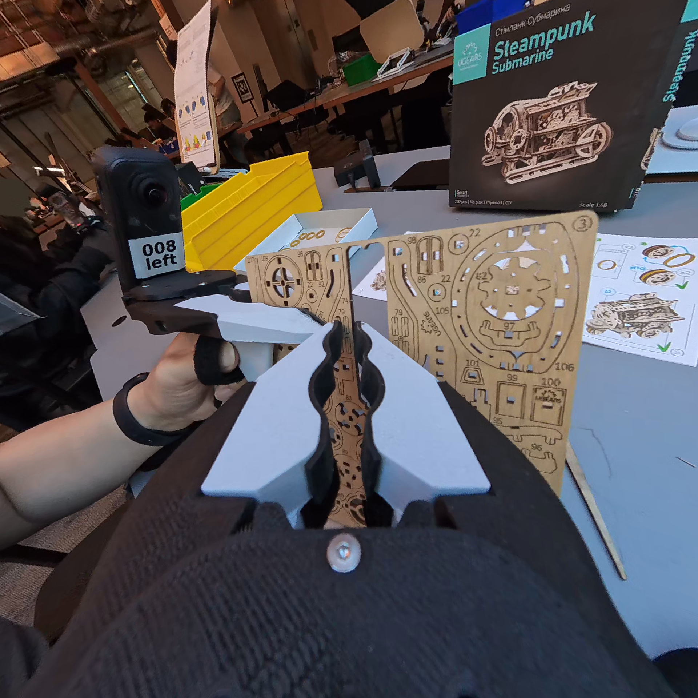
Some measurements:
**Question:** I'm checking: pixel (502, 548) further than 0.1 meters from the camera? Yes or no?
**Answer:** No

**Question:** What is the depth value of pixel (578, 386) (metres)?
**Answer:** 0.209

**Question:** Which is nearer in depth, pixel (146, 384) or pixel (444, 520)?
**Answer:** pixel (444, 520)

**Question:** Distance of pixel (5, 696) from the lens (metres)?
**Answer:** 0.184

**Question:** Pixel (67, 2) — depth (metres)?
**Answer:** 4.679

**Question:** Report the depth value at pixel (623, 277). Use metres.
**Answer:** 0.251

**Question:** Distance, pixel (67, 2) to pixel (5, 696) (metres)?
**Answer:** 8.466

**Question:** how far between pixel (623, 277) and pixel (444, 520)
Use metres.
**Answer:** 0.304

